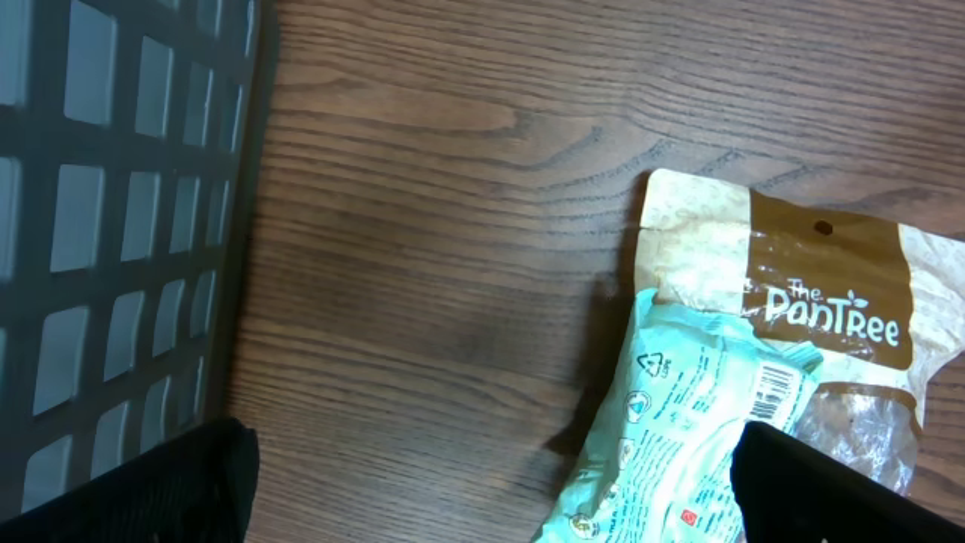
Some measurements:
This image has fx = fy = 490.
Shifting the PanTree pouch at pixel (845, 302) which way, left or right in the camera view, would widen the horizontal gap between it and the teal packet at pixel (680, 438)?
right
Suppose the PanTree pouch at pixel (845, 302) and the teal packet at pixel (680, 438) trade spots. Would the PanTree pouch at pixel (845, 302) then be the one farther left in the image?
yes
